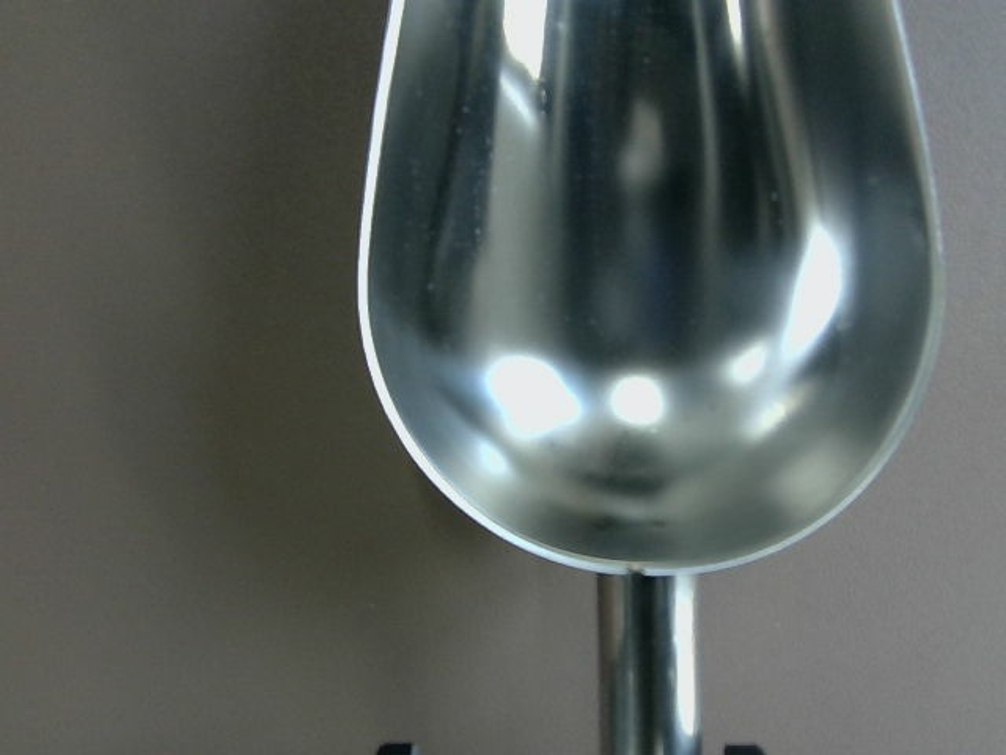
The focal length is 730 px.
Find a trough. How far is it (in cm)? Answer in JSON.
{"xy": [643, 268], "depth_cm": 13.9}
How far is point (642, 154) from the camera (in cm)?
13.7
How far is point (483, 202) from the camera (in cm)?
13.6
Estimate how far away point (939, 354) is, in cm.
16.5
